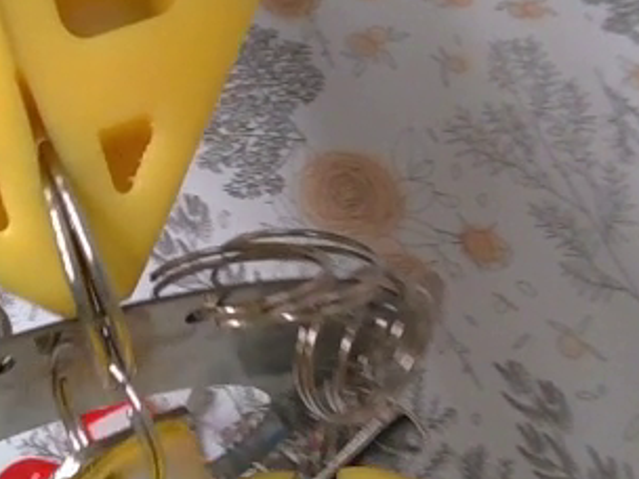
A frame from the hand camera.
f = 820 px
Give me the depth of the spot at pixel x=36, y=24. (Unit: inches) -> approximately 2.6in
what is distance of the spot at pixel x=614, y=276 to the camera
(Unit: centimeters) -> approximately 32.2cm
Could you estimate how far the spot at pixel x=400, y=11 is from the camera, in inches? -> approximately 14.5in
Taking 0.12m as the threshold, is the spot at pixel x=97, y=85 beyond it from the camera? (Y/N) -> N
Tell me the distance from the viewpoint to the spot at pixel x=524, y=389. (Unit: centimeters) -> approximately 29.2cm
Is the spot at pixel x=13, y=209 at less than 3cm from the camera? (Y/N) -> N
